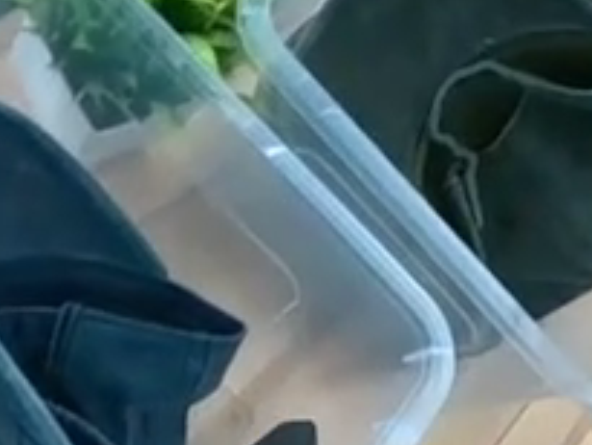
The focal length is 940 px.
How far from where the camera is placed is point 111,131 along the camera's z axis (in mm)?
423

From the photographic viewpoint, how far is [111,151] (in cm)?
43.8

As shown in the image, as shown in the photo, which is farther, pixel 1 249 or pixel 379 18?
pixel 379 18

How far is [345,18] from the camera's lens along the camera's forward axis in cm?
50.0

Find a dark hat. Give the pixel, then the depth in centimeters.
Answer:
(541,96), 47.7 centimeters

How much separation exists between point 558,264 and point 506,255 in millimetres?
29

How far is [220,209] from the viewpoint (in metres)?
0.522

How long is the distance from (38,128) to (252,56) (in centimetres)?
10.1

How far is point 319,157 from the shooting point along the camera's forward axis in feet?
1.334

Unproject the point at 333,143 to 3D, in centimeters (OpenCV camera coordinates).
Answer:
(1.6, -3.2, 39.4)

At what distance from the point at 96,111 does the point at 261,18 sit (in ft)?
0.276

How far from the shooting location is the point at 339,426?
0.509 m

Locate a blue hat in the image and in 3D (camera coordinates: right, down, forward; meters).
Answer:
(36,327), at (-0.108, 0.045, 0.404)

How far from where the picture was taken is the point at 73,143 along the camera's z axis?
0.456 metres

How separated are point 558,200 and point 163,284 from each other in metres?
0.217

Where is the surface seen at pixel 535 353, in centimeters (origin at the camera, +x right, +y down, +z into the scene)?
(10.6, 5.8, 40.3)

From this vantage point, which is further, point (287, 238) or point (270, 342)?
point (270, 342)

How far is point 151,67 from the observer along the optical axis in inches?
14.80
